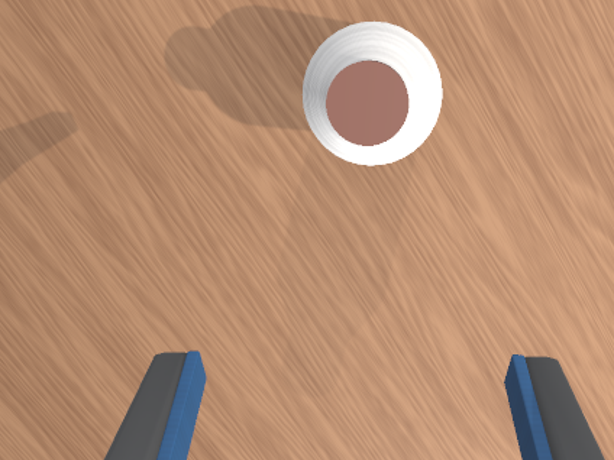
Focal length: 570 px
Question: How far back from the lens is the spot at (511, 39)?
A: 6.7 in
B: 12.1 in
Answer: B: 12.1 in

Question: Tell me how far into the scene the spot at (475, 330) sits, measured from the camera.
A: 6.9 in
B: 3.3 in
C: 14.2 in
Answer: C: 14.2 in

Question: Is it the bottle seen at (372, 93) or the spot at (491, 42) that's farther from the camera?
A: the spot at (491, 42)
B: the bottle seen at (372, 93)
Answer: A: the spot at (491, 42)

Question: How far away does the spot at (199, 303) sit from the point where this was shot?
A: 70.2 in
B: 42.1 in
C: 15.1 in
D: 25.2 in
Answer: C: 15.1 in

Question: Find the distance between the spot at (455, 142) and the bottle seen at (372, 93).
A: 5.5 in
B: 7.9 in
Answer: A: 5.5 in

